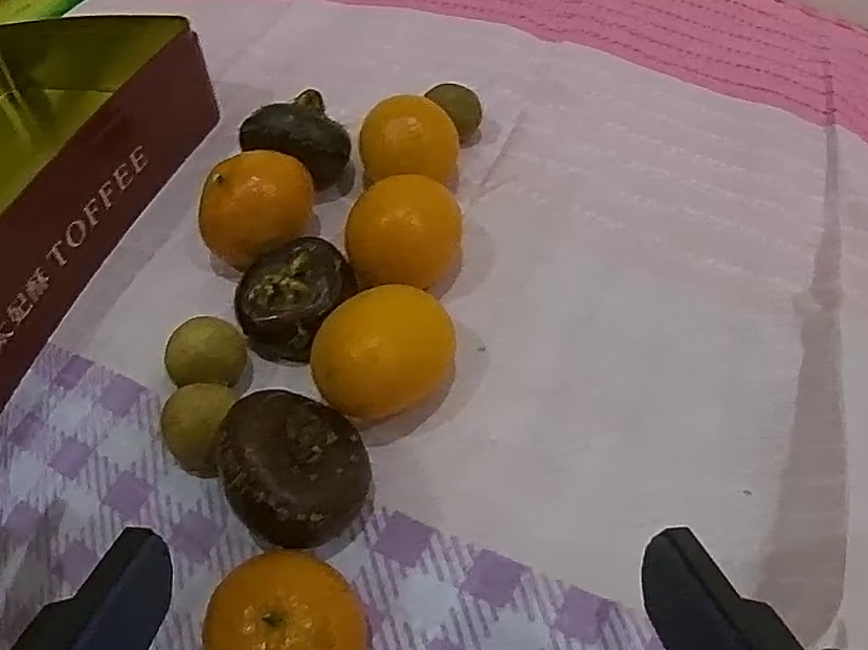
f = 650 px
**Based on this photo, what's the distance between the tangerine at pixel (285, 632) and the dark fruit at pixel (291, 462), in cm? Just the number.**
4.2

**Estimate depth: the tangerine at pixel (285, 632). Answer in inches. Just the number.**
5.1

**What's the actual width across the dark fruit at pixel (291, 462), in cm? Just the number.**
4.0

